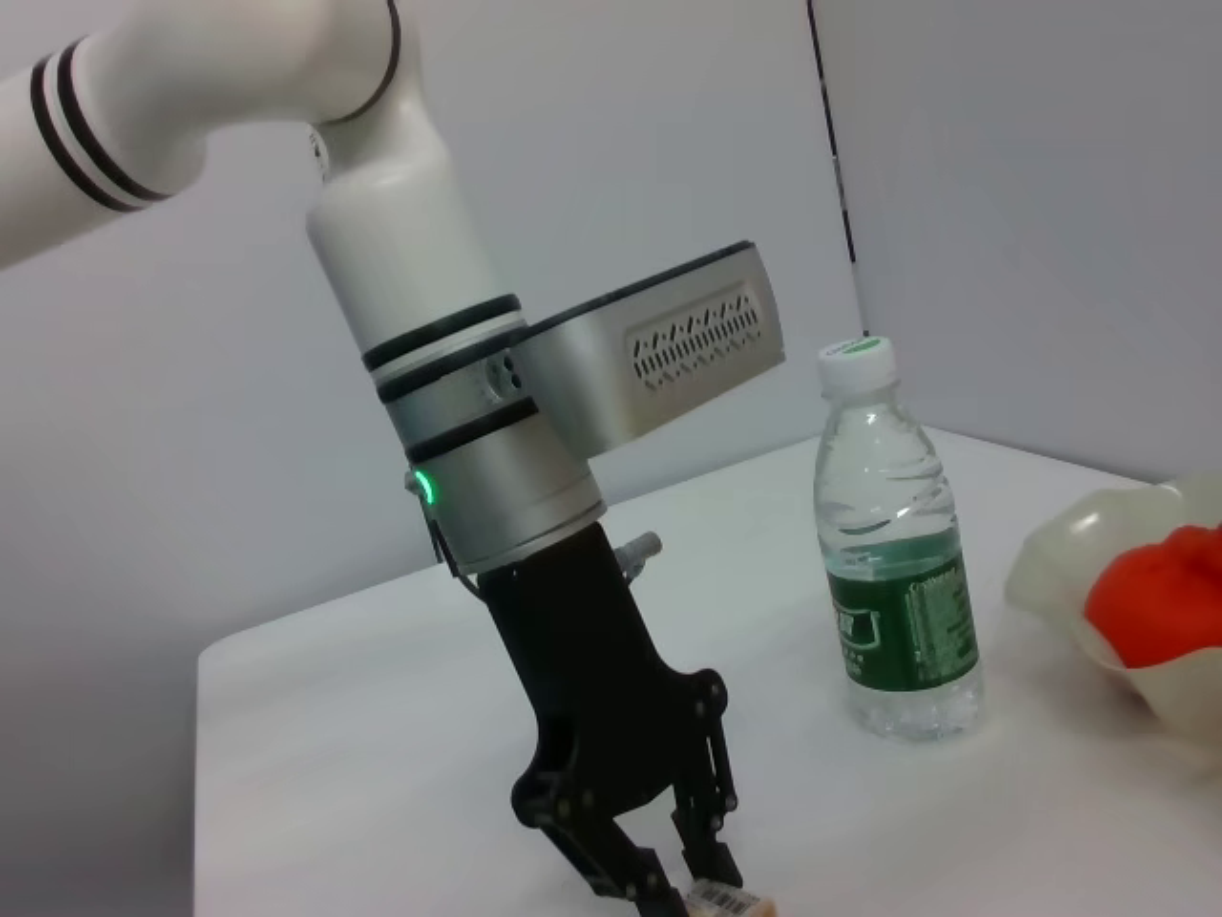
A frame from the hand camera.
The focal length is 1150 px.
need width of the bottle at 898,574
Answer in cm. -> Looks like 5.9 centimetres.
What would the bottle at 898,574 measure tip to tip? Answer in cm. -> Looks like 18.0 centimetres.
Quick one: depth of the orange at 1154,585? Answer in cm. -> Somewhere near 49.5 centimetres.
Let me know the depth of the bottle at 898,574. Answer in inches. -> The camera is 19.4 inches from the bottle at 898,574.
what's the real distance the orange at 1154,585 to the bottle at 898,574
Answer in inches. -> Around 4.3 inches, point to point.
